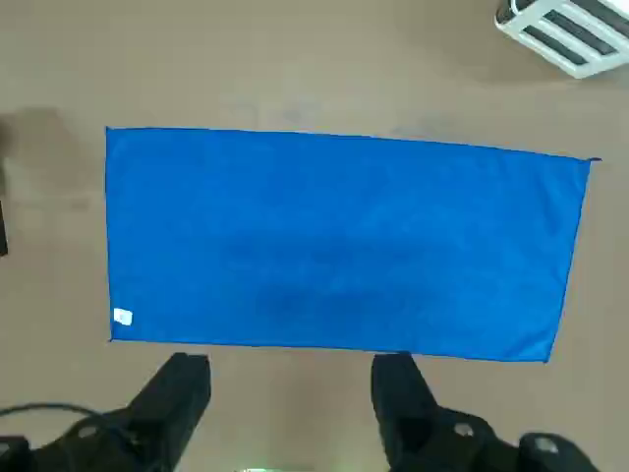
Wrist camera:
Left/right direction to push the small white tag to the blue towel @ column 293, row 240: right.
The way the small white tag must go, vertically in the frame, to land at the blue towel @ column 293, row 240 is up.
